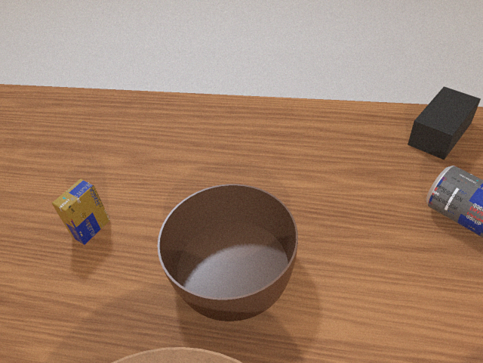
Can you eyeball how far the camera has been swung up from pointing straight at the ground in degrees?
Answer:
43
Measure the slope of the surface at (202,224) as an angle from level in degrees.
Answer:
78
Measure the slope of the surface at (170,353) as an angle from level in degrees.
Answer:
70
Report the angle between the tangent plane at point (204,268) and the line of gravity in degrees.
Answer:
90
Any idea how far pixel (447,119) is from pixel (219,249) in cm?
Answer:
33
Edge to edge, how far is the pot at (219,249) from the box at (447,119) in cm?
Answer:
22
